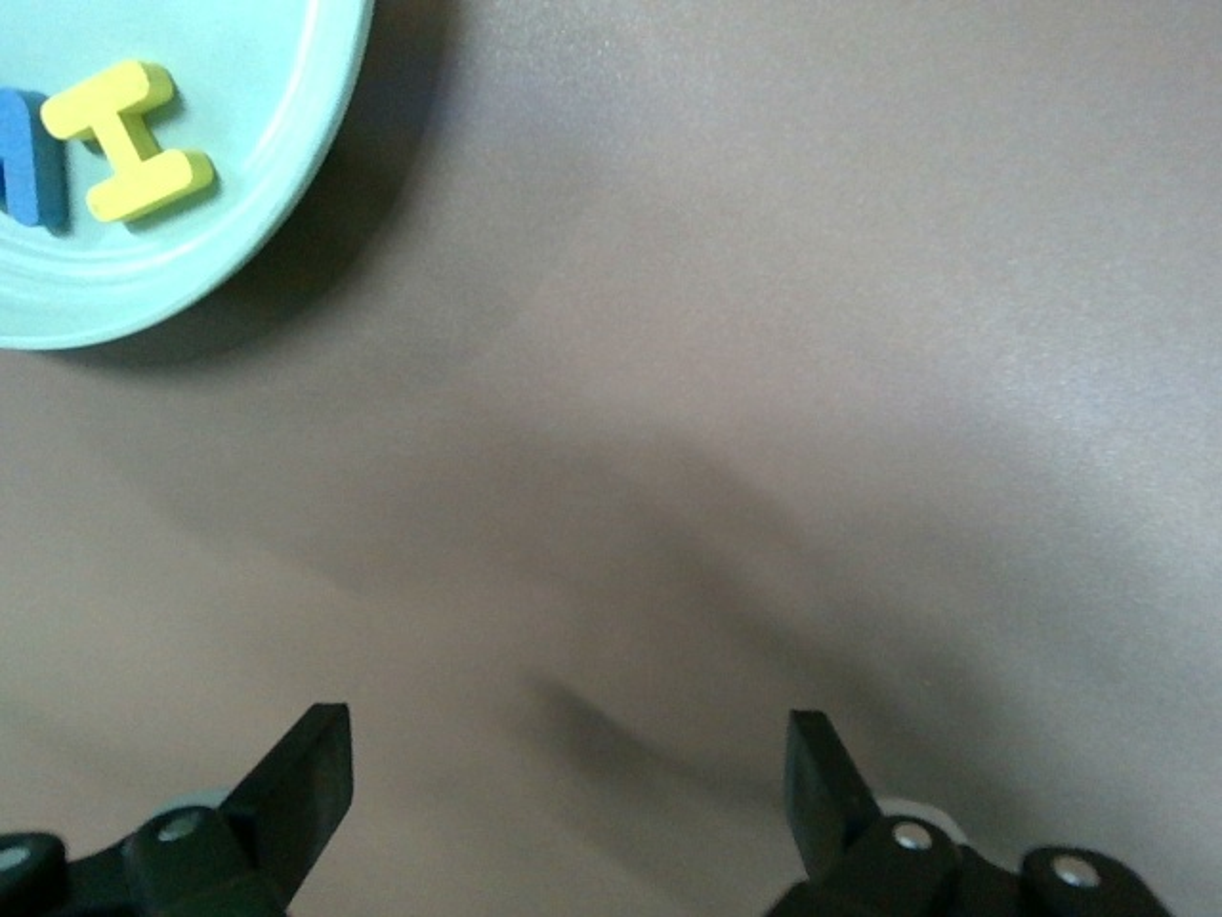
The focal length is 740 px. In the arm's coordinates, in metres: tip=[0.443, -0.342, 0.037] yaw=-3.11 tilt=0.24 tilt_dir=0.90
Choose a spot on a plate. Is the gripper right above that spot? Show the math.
Plate: pixel (260, 67)
Spot straight below the gripper: (605, 646)
Error right in the picture ≈ -0.077 m
Error up in the picture ≈ 0.150 m
Picture right, in the arm's axes = (cos(yaw), sin(yaw)) = (cos(-3.11), sin(-3.11)) = (-1.000, -0.032)
Picture up, in the arm's axes = (-sin(yaw), cos(yaw)) = (0.032, -1.000)
Move = error right × picture right + error up × picture up = -0.077 × (-1.000, -0.032) + 0.150 × (0.032, -1.000) = (0.082, -0.148) m
Target = tip + move = (0.443, -0.342) + (0.082, -0.148) = (0.525, -0.490) m
Distance to move = √(0.082² + (-0.148)²) = 0.169 m
Lined up (within 0.02 m)? 0.169 ≥ 0.02, so no
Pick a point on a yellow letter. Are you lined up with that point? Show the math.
Yellow letter: pixel (100, 109)
Spot straight below the gripper: (605, 646)
Error right in the picture ≈ -0.115 m
Error up in the picture ≈ 0.141 m
Picture right, in the arm's axes = (cos(yaw), sin(yaw)) = (cos(-3.11), sin(-3.11)) = (-1.000, -0.032)
Picture up, in the arm's axes = (-sin(yaw), cos(yaw)) = (0.032, -1.000)
Move = error right × picture right + error up × picture up = -0.115 × (-1.000, -0.032) + 0.141 × (0.032, -1.000) = (0.120, -0.137) m
Target = tip + move = (0.443, -0.342) + (0.120, -0.137) = (0.563, -0.479) m
Distance to move = √(0.120² + (-0.137)²) = 0.182 m
Lined up (within 0.02 m)? 0.182 ≥ 0.02, so no
